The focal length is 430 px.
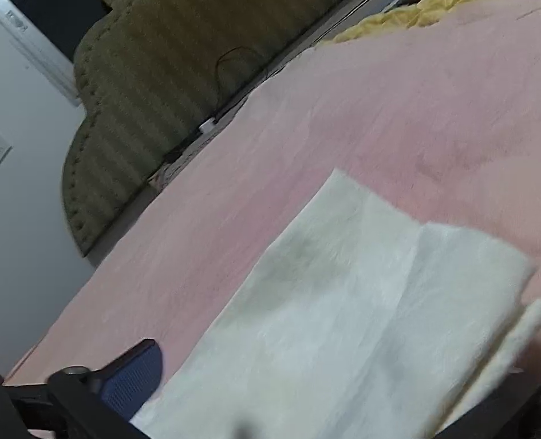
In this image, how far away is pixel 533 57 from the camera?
197 millimetres

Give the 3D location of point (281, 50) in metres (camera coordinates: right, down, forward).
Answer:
(0.033, -0.599, 1.438)

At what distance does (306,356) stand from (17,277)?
5.621 ft

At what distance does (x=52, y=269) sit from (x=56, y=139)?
1.656ft

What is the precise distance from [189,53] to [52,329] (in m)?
1.031

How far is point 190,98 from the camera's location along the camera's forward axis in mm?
1449

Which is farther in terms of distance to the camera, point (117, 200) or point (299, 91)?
point (117, 200)

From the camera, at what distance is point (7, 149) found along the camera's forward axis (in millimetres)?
1402

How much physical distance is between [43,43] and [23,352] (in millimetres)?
1276

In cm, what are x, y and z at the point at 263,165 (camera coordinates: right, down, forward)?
(-0.8, -5.5, 43.9)

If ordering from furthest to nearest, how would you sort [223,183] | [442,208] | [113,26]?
[113,26]
[223,183]
[442,208]

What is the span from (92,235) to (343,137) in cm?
138.3

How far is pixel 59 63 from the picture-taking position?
139.1 cm

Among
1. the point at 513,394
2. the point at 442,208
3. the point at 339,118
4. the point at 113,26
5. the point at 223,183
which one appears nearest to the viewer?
the point at 513,394

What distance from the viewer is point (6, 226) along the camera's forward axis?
4.794ft

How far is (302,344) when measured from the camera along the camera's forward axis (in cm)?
17.6

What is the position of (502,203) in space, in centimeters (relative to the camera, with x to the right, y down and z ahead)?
(8.8, -0.7, 14.7)

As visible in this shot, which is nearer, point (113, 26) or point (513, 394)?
point (513, 394)

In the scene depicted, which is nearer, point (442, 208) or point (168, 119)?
point (442, 208)

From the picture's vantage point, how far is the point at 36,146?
4.681ft

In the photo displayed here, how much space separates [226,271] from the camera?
1.029ft

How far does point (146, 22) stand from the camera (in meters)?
1.344

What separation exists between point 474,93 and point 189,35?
1.350m
